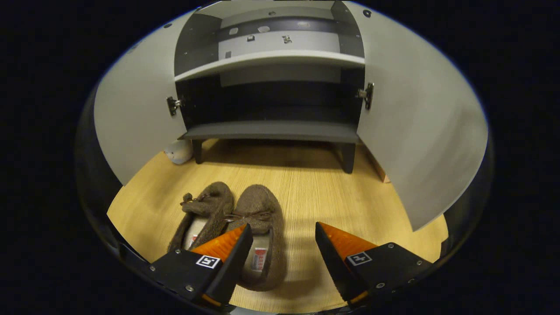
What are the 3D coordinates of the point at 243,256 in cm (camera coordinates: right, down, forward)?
(-3.6, 10.2, 10.1)

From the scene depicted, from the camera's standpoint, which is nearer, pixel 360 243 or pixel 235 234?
pixel 360 243

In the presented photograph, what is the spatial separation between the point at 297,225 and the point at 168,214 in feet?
1.020

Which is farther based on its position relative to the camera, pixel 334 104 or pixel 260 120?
pixel 334 104

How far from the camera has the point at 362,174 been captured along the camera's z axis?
33.9 centimetres

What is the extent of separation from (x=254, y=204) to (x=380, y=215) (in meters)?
0.268

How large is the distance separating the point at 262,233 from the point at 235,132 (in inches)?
9.75

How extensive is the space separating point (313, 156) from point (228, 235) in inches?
13.77

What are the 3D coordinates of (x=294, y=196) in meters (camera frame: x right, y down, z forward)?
(0.030, 0.087, 0.296)

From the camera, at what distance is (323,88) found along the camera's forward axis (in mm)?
517

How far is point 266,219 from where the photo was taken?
0.206m

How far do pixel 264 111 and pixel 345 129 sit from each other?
29.0 centimetres

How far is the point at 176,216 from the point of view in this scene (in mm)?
239

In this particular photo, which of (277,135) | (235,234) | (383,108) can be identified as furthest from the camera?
(277,135)

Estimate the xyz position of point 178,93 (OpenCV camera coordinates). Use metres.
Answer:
(-0.289, -0.215, 0.270)

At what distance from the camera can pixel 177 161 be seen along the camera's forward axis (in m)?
0.386

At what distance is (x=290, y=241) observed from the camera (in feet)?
0.689

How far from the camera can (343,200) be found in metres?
0.276

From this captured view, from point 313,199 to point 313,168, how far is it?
0.111 m

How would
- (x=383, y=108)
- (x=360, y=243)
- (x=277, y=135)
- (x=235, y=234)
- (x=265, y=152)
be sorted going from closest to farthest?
(x=360, y=243) < (x=235, y=234) < (x=383, y=108) < (x=277, y=135) < (x=265, y=152)

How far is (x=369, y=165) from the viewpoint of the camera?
37.0cm

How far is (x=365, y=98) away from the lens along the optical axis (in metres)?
0.221

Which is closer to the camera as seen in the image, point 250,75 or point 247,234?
point 247,234
